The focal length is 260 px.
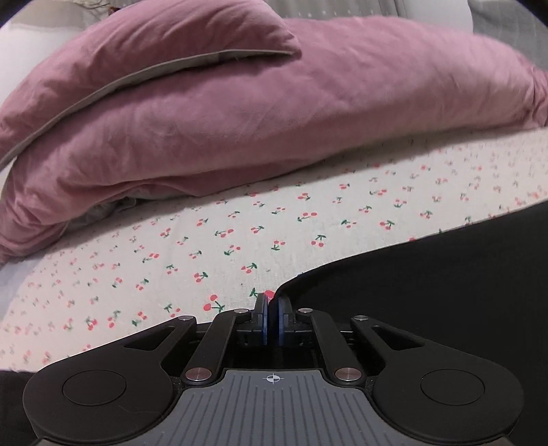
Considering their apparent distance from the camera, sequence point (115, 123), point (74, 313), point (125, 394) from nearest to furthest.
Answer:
point (125, 394) < point (74, 313) < point (115, 123)

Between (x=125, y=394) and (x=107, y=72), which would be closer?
(x=125, y=394)

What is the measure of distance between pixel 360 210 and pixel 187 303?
16.9 cm

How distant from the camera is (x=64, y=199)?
0.801ft

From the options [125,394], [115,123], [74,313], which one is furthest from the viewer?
[115,123]

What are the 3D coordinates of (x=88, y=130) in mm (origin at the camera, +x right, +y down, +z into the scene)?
(-230, -131, 231)

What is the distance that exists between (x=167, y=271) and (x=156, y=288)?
2.1 centimetres

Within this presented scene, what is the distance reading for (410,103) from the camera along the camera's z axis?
249 millimetres

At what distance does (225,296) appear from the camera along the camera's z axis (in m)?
0.180

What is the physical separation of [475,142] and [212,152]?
1.289 ft

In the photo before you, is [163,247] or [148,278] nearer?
[148,278]

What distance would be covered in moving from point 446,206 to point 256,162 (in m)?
0.199

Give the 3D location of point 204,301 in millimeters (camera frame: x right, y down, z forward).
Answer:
(-53, 48, 180)

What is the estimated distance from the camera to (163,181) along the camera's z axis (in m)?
0.275

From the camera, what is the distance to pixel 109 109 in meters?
0.233

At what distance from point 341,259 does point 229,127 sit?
17.3 centimetres

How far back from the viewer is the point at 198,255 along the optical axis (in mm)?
225

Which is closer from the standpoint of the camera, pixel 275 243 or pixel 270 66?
pixel 275 243

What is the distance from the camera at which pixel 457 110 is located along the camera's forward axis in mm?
268

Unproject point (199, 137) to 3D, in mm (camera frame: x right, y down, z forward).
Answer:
(-80, -104, 243)

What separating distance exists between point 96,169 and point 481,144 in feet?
1.783

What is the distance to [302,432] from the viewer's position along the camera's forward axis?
0.041 meters

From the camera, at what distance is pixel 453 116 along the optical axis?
10.79 inches
